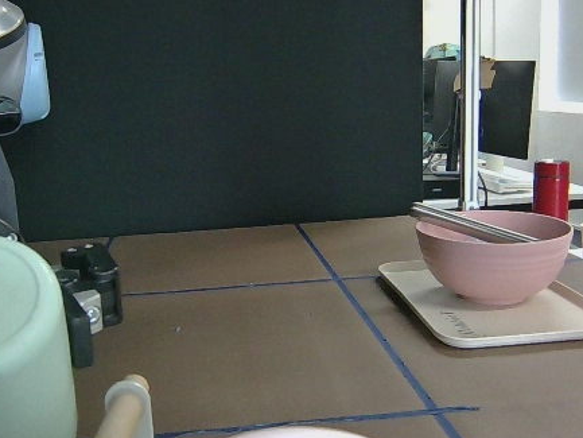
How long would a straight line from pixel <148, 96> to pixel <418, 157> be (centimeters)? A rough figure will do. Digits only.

61

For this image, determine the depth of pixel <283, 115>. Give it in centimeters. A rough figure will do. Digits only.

133

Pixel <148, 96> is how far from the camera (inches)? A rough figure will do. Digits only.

50

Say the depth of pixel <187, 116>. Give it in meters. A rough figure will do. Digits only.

1.29

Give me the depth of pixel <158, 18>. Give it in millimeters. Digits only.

1241

